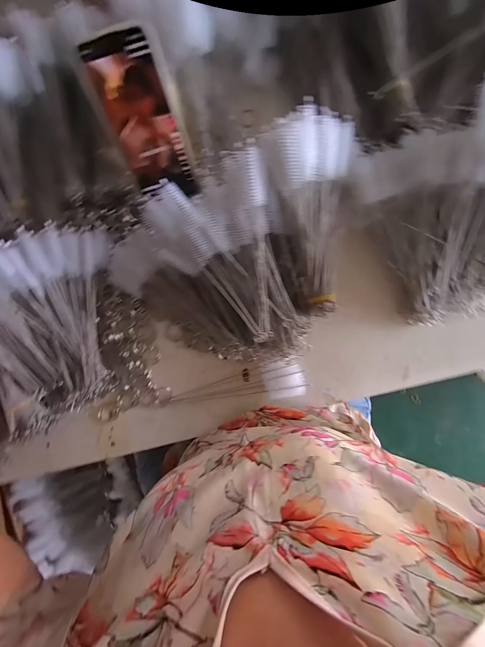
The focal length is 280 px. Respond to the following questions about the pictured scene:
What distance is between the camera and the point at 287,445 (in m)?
0.246

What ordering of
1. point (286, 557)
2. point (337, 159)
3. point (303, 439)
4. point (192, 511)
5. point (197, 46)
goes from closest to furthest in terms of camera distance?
point (286, 557) → point (192, 511) → point (303, 439) → point (337, 159) → point (197, 46)

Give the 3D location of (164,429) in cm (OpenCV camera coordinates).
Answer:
(-10.8, 14.8, 38.9)

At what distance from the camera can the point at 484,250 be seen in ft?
1.101

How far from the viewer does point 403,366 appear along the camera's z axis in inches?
14.87

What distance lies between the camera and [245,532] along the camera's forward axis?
0.619 ft

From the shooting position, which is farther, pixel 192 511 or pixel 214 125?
pixel 214 125

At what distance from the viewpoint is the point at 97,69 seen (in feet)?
0.901

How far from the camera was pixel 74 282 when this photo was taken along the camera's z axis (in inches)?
13.87

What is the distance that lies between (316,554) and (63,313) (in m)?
0.357

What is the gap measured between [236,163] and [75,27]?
0.269 metres

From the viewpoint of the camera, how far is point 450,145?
0.955 ft

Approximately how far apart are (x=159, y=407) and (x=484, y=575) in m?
0.341

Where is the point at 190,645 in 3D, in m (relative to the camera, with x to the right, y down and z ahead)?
(-0.028, 0.176, 0.152)

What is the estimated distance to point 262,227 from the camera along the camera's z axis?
11.65 inches

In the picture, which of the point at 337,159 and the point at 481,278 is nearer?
the point at 337,159

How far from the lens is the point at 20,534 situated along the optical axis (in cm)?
66.9

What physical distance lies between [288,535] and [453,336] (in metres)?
0.335

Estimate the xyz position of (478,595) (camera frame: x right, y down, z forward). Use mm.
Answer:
(124, 143, 147)

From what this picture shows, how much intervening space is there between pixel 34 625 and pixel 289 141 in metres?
0.496

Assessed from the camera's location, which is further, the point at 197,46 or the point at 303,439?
the point at 197,46

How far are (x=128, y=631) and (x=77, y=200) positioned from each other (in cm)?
41.3

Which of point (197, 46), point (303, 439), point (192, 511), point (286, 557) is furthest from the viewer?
point (197, 46)
